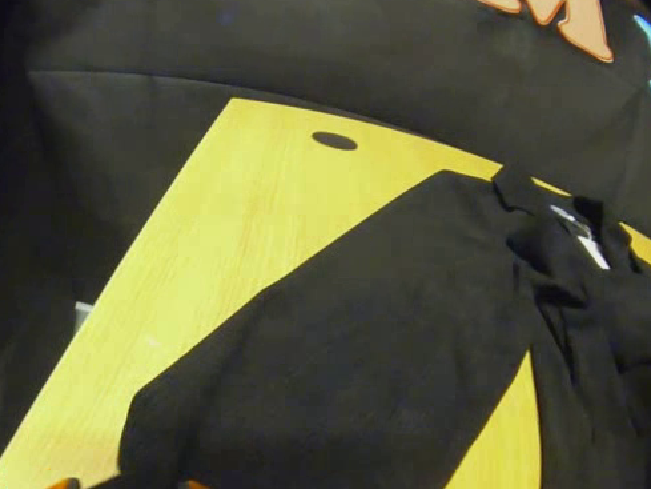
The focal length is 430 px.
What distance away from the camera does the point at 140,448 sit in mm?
124

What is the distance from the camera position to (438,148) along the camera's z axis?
58.7cm

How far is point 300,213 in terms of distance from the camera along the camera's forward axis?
1.015 ft

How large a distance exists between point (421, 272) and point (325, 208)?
0.095 m

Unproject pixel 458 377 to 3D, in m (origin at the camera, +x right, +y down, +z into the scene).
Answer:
(0.075, 0.071, 0.206)

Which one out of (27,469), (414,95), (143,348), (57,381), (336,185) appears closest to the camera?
(27,469)

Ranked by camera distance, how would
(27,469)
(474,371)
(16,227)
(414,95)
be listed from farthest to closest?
(414,95), (16,227), (474,371), (27,469)

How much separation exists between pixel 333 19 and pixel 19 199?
0.685m

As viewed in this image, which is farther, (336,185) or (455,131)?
(455,131)

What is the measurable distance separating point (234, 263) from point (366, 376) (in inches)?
4.16

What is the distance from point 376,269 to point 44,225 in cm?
74.9

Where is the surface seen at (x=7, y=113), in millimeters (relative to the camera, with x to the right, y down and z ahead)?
(-508, -294, 552)

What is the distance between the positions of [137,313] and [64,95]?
726mm

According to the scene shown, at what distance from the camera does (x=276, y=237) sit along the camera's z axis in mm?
274

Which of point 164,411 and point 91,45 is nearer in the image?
point 164,411

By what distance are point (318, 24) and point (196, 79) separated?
0.846 feet

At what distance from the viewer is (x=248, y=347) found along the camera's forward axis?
18.0cm

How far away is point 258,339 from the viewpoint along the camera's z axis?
0.186 metres

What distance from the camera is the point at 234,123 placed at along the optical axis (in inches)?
18.28

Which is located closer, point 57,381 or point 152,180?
point 57,381

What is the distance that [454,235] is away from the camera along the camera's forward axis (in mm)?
336

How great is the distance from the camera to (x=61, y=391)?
134 mm

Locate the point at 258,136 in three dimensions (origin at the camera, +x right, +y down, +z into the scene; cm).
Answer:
(-6.2, -13.0, 43.8)
